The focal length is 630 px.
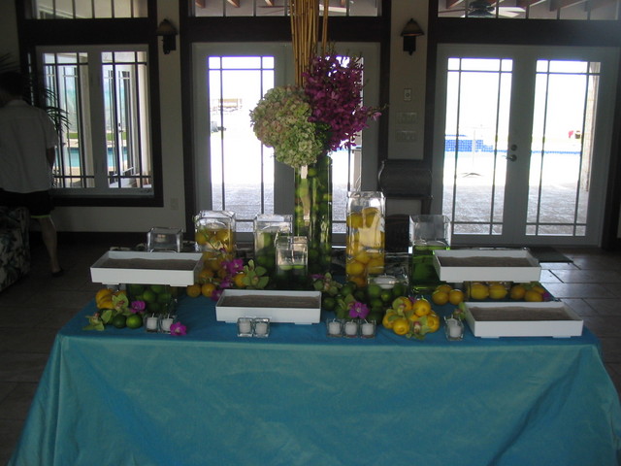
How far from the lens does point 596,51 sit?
604 centimetres

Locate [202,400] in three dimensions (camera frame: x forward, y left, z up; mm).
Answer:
(1997, 341, -527)

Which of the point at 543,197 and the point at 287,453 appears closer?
the point at 287,453

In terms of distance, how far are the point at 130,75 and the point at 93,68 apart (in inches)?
13.6

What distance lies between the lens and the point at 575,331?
6.41 ft

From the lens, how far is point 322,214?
2.47m

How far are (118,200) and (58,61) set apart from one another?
4.76 ft

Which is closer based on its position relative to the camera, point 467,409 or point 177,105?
point 467,409

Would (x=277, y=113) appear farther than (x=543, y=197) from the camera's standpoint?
No

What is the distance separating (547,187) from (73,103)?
15.6 feet

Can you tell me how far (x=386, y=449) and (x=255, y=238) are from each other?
93cm

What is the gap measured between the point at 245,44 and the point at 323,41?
393 cm

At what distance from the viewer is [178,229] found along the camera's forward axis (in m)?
2.56

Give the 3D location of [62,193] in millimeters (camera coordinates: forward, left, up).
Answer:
(6359, 2485, 394)

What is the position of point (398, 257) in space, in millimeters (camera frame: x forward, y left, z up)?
(2658, -368, -104)

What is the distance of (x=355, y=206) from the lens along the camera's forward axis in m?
2.42

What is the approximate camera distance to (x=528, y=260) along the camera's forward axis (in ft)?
7.64

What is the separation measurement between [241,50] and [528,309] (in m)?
4.66

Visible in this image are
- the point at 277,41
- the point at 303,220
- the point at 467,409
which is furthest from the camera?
the point at 277,41

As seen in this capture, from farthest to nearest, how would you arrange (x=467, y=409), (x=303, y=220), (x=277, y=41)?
1. (x=277, y=41)
2. (x=303, y=220)
3. (x=467, y=409)

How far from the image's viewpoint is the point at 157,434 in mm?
2008

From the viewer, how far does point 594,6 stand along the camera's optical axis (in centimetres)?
593

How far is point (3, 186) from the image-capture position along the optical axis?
5.04 m
